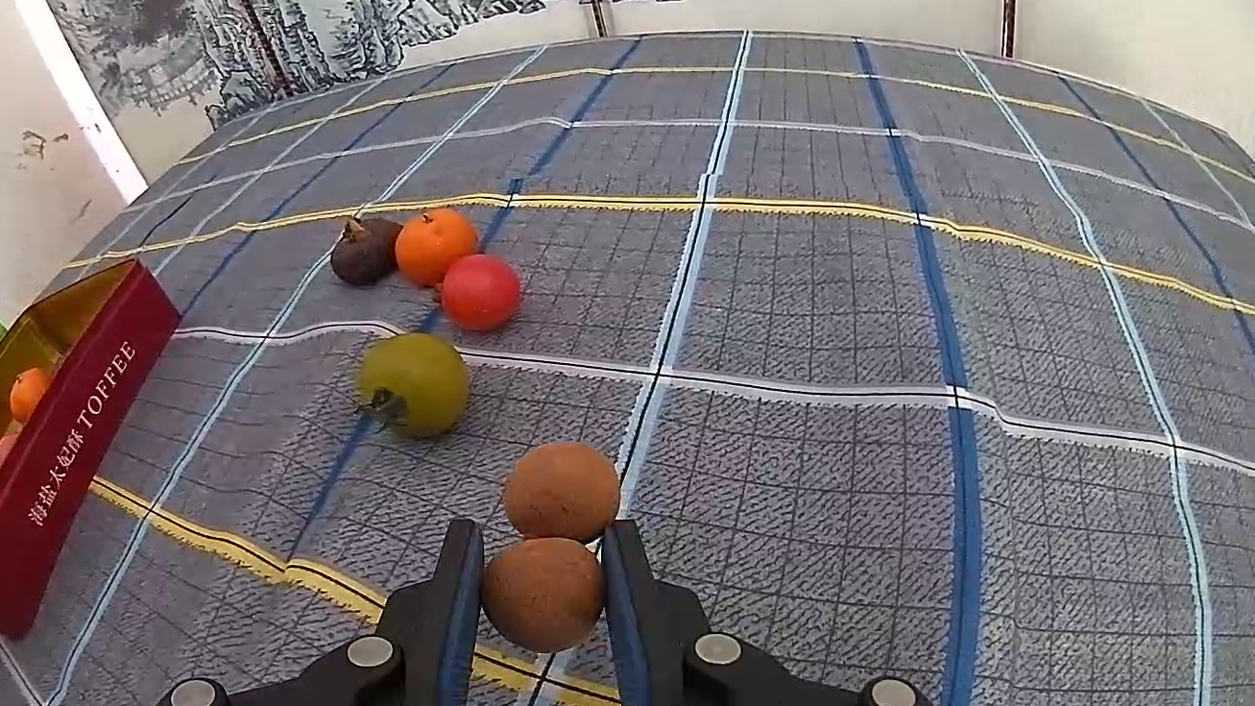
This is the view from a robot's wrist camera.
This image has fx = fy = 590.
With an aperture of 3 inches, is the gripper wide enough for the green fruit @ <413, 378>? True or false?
true

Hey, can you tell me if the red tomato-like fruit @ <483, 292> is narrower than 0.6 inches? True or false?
false

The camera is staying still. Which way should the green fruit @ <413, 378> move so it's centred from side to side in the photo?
right

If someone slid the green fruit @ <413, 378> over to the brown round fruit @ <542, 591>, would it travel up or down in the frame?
down

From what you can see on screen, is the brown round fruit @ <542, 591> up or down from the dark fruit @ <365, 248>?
down

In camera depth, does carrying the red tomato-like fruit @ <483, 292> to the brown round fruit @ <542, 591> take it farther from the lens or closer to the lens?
closer

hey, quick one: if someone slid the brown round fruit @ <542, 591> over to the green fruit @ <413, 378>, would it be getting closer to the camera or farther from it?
farther

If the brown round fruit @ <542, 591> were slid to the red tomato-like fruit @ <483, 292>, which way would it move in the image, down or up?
up

